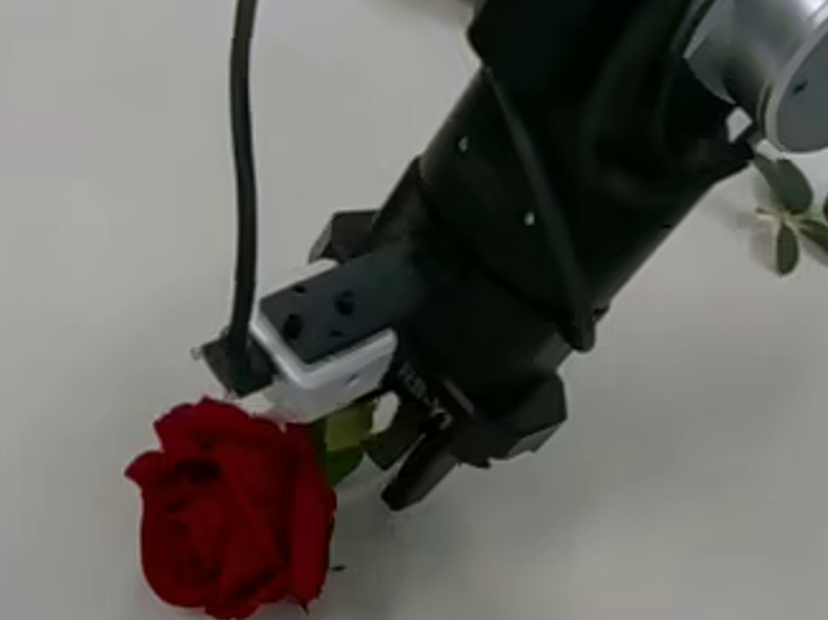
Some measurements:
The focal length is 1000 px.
From the look of it, the red rose at (x=221, y=507) is three hundred thirty-seven millimetres from the camera.
The red rose at (x=221, y=507) has a width of seventy millimetres.
